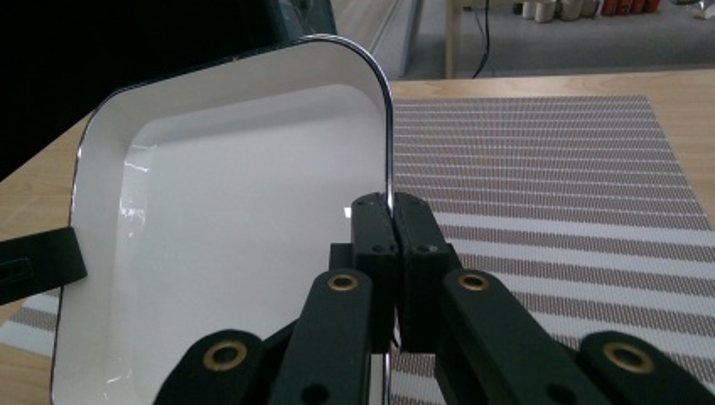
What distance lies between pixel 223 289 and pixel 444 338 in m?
0.106

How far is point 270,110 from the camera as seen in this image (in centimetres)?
17.1

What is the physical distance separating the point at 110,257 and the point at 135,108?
0.232ft

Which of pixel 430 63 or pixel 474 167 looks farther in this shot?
pixel 430 63

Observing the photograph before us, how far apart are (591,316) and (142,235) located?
231mm

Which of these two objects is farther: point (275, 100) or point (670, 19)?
point (670, 19)

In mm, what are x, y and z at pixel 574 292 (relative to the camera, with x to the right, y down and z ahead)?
(121, 51, 203)

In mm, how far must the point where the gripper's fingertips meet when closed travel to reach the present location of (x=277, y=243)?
54

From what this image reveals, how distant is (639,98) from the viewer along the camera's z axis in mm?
307

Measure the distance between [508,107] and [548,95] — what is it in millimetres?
39

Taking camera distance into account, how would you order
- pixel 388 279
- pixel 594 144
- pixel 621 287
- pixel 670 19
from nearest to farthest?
1. pixel 388 279
2. pixel 621 287
3. pixel 594 144
4. pixel 670 19

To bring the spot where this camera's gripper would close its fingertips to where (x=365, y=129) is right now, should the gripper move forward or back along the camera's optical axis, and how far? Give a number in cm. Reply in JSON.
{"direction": "forward", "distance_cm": 3.3}

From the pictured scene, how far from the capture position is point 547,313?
7.82 inches

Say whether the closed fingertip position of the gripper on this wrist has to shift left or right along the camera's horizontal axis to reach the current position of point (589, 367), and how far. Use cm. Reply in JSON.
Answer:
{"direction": "right", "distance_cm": 2.5}

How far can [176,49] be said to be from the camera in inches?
47.84

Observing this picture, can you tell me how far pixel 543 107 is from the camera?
32.3 cm

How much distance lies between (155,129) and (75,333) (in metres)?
0.098

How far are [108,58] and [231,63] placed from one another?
1.226 meters

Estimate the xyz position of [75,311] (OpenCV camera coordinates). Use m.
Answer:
(-0.118, 0.046, 0.152)

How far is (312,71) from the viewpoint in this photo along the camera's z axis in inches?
6.08

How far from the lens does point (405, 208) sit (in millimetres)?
95

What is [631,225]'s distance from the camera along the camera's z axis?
0.226 meters

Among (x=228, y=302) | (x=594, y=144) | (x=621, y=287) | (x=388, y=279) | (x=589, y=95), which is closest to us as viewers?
(x=388, y=279)

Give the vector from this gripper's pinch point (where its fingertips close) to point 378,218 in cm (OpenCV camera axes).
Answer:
(-0.3, -0.2, -2.2)

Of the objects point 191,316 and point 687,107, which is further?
point 687,107

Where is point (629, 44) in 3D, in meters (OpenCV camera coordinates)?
(1.102, -0.635, 1.469)

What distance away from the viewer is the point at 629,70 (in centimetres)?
135.1
